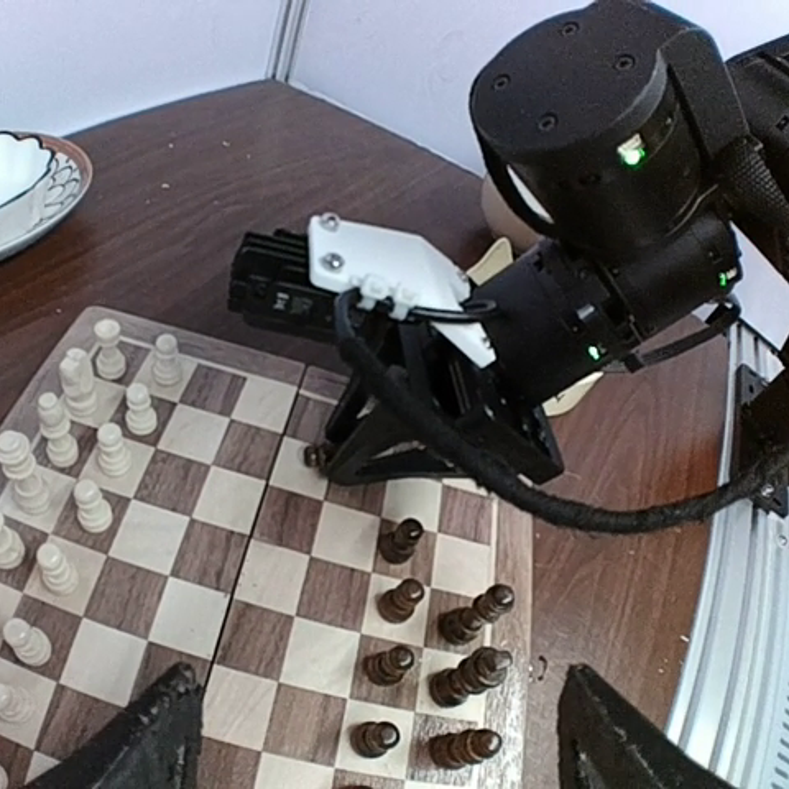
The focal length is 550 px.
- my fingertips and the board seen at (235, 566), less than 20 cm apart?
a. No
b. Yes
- b
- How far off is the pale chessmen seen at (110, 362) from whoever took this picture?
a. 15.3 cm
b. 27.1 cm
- b
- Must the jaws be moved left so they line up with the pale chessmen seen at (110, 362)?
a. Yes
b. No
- a
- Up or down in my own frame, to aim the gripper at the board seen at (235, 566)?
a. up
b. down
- b
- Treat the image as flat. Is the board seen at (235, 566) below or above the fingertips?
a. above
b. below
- a
